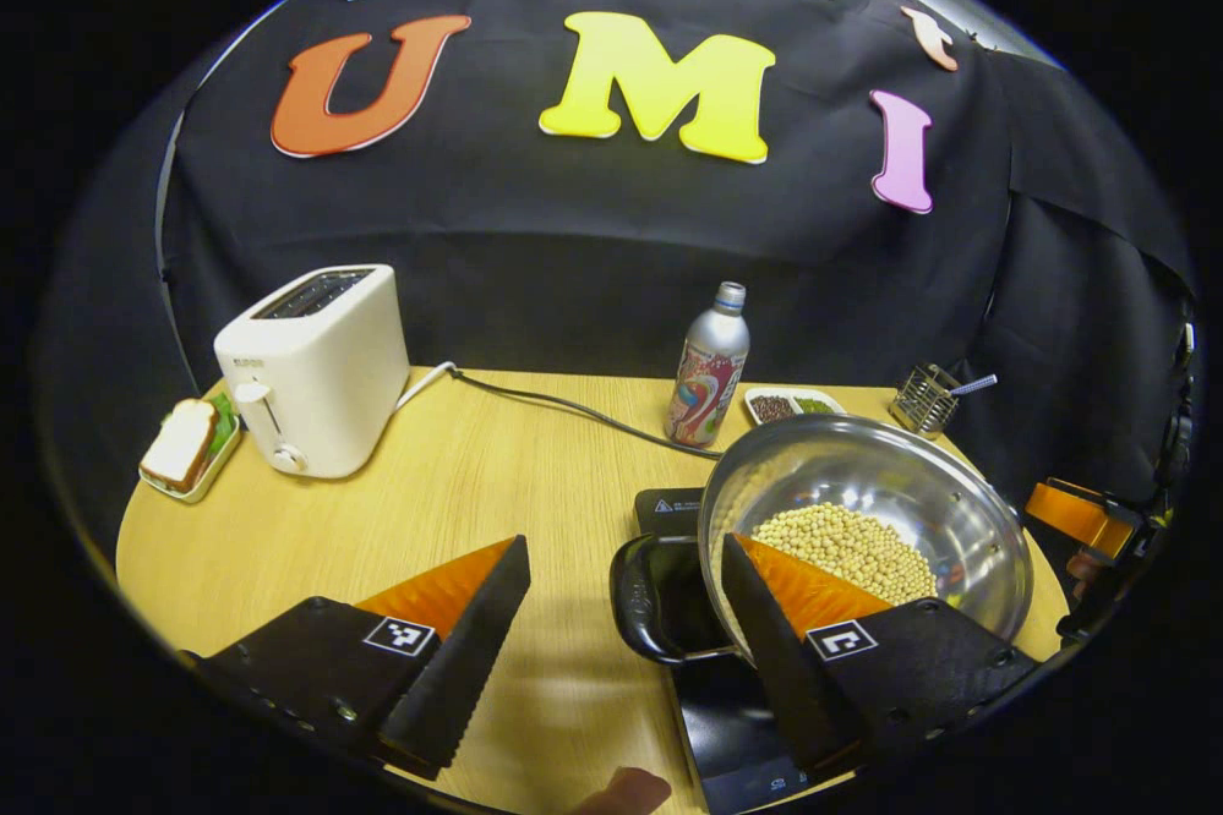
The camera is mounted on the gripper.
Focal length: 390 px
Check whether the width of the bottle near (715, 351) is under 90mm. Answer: Yes.
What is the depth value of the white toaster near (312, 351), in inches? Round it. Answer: Around 7in.
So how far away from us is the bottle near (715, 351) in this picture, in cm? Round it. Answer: Around 30cm.
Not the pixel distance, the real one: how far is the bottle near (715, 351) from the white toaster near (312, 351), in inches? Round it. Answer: Around 11in.
